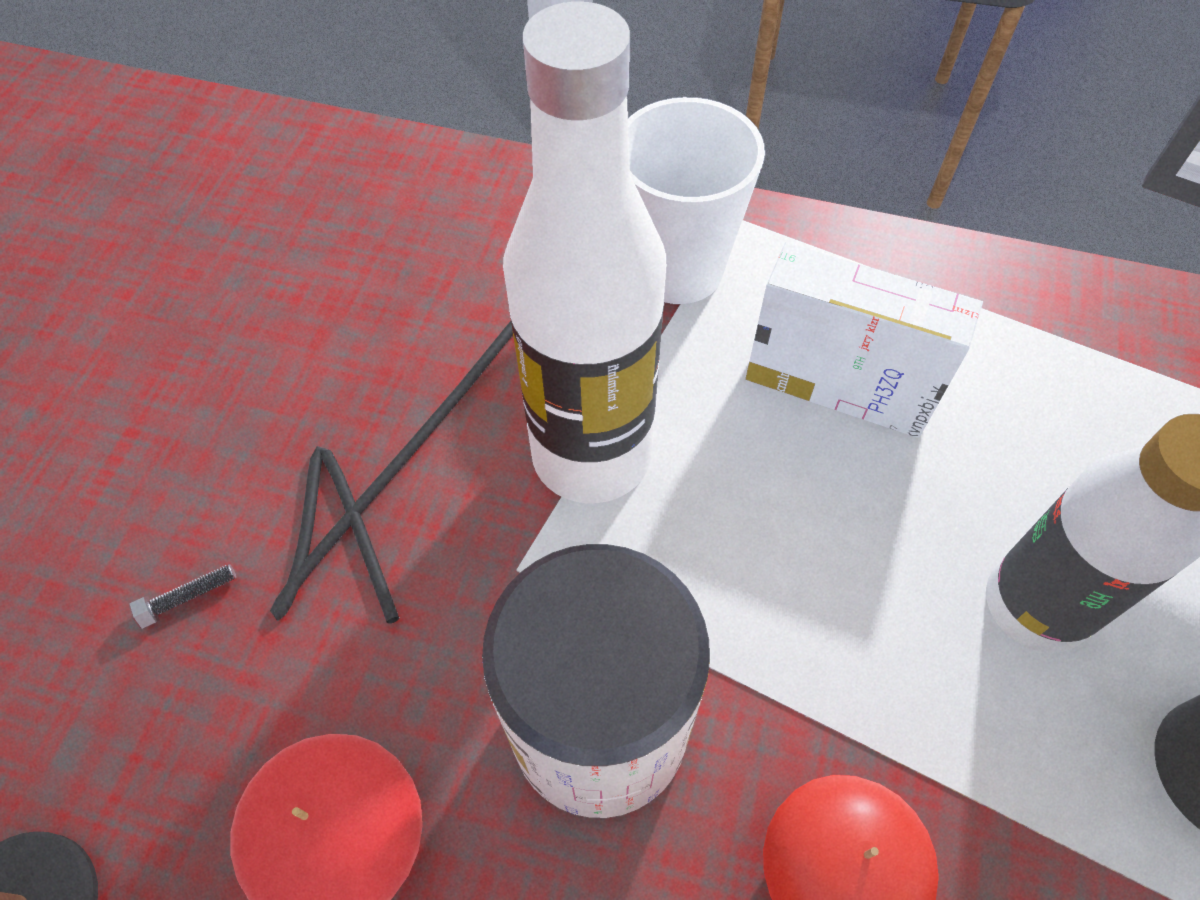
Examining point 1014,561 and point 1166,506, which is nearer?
point 1166,506

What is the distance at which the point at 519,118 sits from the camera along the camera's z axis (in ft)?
6.43

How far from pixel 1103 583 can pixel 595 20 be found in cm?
26.6

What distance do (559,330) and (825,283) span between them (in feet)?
0.48

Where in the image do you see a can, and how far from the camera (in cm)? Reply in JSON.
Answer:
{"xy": [597, 675], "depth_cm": 28.9}

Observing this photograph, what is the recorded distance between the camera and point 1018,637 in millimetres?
402

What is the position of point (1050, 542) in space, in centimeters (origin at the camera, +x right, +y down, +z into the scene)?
(17.4, 3.6, 35.4)

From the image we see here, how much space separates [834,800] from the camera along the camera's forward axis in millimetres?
325

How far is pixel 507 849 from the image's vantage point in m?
0.37

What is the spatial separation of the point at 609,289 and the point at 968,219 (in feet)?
5.57

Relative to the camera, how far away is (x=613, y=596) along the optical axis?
0.30 metres

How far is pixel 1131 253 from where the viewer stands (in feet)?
5.75

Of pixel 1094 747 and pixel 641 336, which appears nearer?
pixel 641 336

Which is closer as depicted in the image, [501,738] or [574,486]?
[501,738]

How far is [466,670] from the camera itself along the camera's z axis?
40.3 centimetres

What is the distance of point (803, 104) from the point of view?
1.97m

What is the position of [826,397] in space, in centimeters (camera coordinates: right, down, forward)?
(11.4, -2.6, 46.0)

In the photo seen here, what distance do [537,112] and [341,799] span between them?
0.776ft
